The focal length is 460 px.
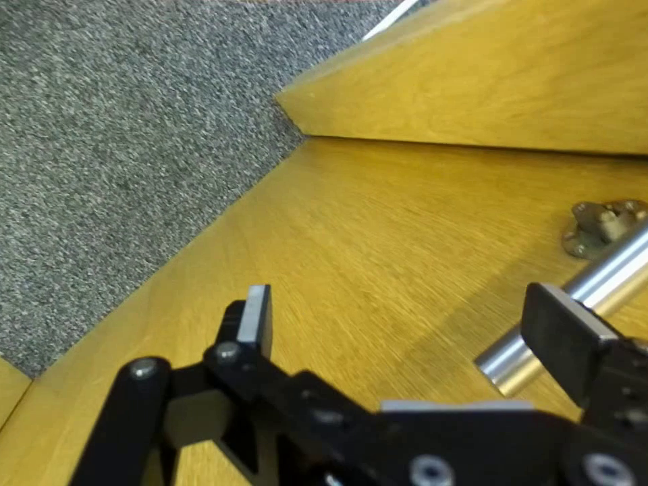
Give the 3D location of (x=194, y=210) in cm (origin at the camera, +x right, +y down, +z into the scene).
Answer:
(-31.4, -7.8, 110.3)

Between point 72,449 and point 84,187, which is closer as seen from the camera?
point 72,449

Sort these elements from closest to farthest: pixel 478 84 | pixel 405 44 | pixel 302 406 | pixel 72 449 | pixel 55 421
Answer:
1. pixel 302 406
2. pixel 478 84
3. pixel 405 44
4. pixel 72 449
5. pixel 55 421

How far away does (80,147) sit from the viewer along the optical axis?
3.309 ft

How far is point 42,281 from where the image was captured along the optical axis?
41.46 inches

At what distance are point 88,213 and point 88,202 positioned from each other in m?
0.027

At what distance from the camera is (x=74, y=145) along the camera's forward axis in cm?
100.5

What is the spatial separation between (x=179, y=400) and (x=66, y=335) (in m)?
1.167

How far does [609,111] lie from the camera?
0.284m

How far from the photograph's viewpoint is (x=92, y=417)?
26.87 inches

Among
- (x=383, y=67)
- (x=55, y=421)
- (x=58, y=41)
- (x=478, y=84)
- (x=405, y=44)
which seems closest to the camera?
(x=478, y=84)

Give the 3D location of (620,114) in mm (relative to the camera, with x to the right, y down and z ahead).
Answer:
(174, -76, 279)

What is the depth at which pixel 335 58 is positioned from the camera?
756 mm

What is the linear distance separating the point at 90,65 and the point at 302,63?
1.531 feet

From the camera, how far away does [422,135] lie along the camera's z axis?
1.725ft

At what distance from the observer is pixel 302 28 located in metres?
1.071

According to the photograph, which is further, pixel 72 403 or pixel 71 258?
pixel 71 258

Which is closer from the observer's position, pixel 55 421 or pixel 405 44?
pixel 405 44

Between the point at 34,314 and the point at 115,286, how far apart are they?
19.4cm

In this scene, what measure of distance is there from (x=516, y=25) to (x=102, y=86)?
947 millimetres

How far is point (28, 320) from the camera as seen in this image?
1.065 meters

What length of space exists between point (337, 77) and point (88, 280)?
2.620 feet

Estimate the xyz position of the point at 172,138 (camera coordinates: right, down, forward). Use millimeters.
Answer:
(-350, -241, 1053)
